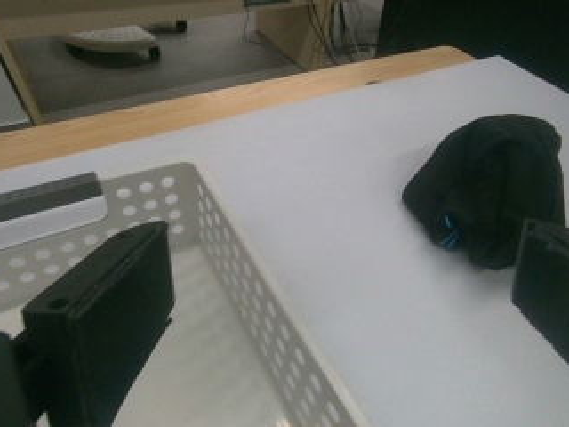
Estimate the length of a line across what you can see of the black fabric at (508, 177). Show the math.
Real size ≈ 15.0 cm
Opposite edges: (431, 239), (559, 137)
Size in pixels = √((559 - 431)² + (239 - 137)²) = 164 px
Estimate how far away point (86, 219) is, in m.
0.329
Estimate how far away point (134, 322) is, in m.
0.076
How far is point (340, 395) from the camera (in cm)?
16.8
